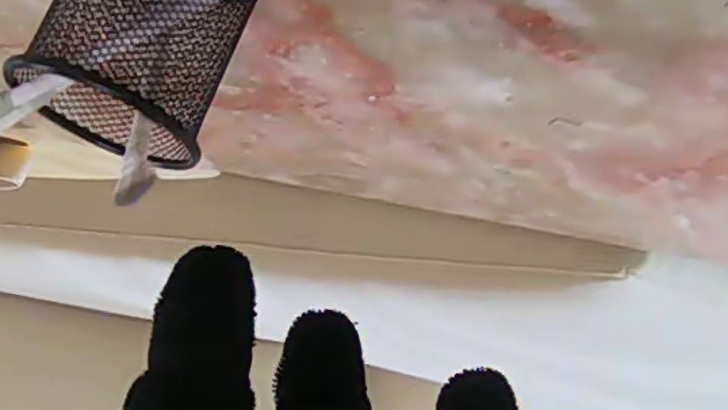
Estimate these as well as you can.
(1) Give the depth of the surface at (449, 96) relative to the camera. Answer in meters.
Solution: 0.42 meters
(2) Tell me how far into the scene the surface at (6, 73) sits, measured from the camera. Answer in meters.
Solution: 0.30 meters
(3) Report the depth value at the surface at (144, 39). Answer in meters.
Solution: 0.31 meters
(4) Of the surface at (95, 399) and the surface at (535, 386), which sits deeper in the scene?
Solution: The surface at (95, 399)
(5) the depth at the surface at (482, 351) (meters)?
Solution: 0.52 meters
